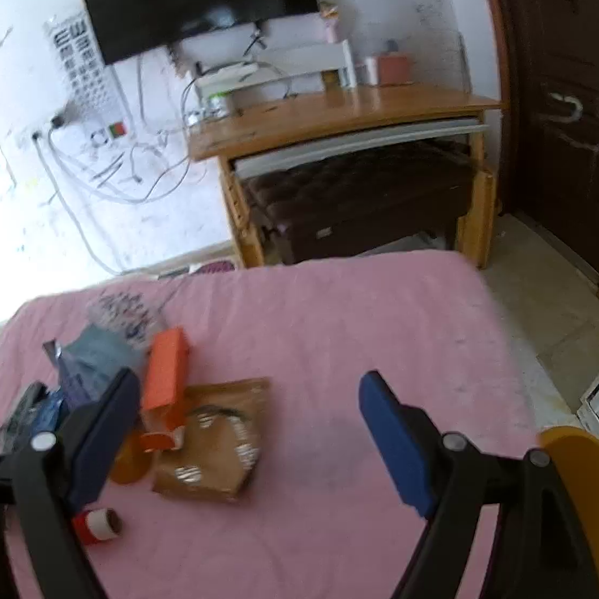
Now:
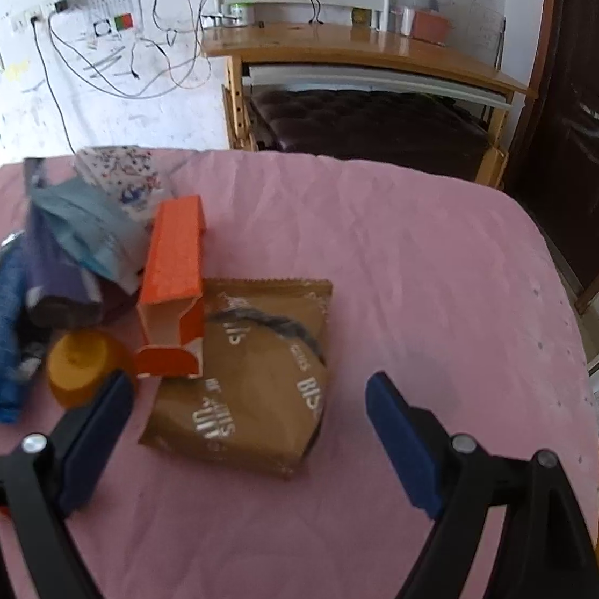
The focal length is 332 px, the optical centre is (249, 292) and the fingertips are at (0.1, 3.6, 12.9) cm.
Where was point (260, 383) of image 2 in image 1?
[216, 449]
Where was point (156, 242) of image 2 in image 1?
[151, 366]
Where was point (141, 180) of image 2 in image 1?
[138, 319]
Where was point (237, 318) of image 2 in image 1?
[207, 410]
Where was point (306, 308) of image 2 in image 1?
[249, 399]
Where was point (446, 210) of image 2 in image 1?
[377, 292]
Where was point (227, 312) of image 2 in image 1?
[200, 407]
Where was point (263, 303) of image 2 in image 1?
[224, 398]
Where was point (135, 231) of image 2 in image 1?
[139, 358]
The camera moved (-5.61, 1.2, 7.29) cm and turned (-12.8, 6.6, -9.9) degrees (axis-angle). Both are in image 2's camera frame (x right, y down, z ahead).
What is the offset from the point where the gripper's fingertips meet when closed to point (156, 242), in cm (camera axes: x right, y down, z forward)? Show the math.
Match in image 1: (151, 366)
Lens distortion: too large to triangulate
Estimated depth ~ 14.5 cm
Right of the camera ~ -4.2 cm
Down from the camera ~ -2.3 cm
Offset = (right, down, depth) - fingertips = (-4.2, -2.3, 14.5) - (0.1, 3.6, 12.9) = (-4.3, -5.9, 1.6) cm
Would closing now pinch that exact spot? no
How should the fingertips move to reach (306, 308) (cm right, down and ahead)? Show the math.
Match in image 1: (249, 399)
Lens distortion: small
With the camera's turn undone = (249, 399) rotated by (12.8, -6.6, 9.9) degrees = (200, 318)
Parallax in x = 200 - 306 = -106 px
Pixels from centre = 200 - 249 = -49 px
Depth = (focal length * move right - pixels from centre * move ahead) / parallax = (332 * (-5.61) - (-49) * 7.29) / (-106) = (-1862.52 - (-357.21)) / (-106) = -1505.31 / (-106) = 14.2 cm
Right of the camera = (x - centre x) * depth / focal length = (306 - 249) * 14.2 / 332 = 2.4 cm
Down from the camera = (y - centre y) * depth / focal length = (308 - 292) * 14.2 / 332 = 0.7 cm
Offset = (right, down, depth) - fingertips = (2.4, 0.7, 14.2) - (0.1, 3.6, 12.9) = (2.3, -2.9, 1.3) cm
Would closing now pinch that exact spot? no
